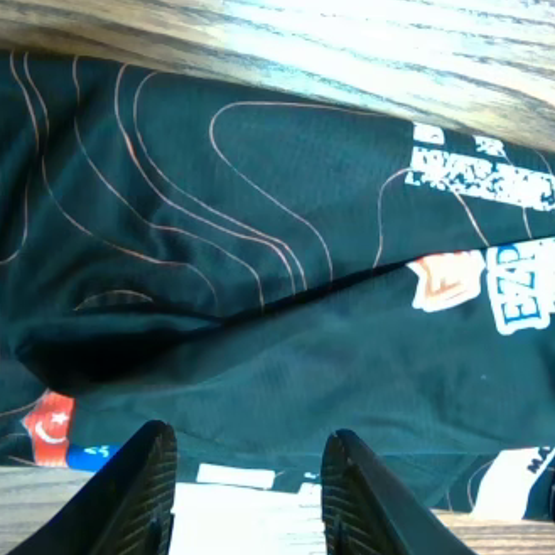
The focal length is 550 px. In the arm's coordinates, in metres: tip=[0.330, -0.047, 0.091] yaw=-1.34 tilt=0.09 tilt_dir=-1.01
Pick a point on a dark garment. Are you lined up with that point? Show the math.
Dark garment: pixel (156, 233)
Spot straight below the gripper: (228, 250)
Offset right in the picture ~ -0.022 m
Offset up in the picture ~ 0.007 m
Picture right, in the arm's axes = (cos(yaw), sin(yaw)) = (cos(-1.34), sin(-1.34)) = (0.229, -0.973)
Picture up, in the arm's axes = (-sin(yaw), cos(yaw)) = (0.973, 0.229)
Move = offset right * picture right + offset up * picture up = -0.022 * (0.229, -0.973) + 0.007 * (0.973, 0.229) = (0.002, 0.023) m
Goal = tip + move = (0.330, -0.047) + (0.002, 0.023) = (0.332, -0.024) m
Length of the move = sqrt(0.002**2 + 0.023**2) = 0.023 m
Lined up (within 0.02 m)? 0.023 >= 0.02, so no
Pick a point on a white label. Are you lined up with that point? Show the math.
White label: pixel (215, 474)
Spot straight below the gripper: (228, 250)
Offset right in the picture ~ -0.006 m
Offset up in the picture ~ -0.102 m
Picture right, in the arm's axes = (cos(yaw), sin(yaw)) = (cos(-1.34), sin(-1.34)) = (0.229, -0.973)
Picture up, in the arm's axes = (-sin(yaw), cos(yaw)) = (0.973, 0.229)
Move = offset right * picture right + offset up * picture up = -0.006 * (0.229, -0.973) + (-0.102) * (0.973, 0.229) = (-0.101, -0.018) m
Goal = tip + move = (0.330, -0.047) + (-0.101, -0.018) = (0.229, -0.065) m
Length of the move = sqrt((-0.101)**2 + (-0.018)**2) = 0.103 m
Lined up (within 0.02 m)? 0.103 >= 0.02, so no
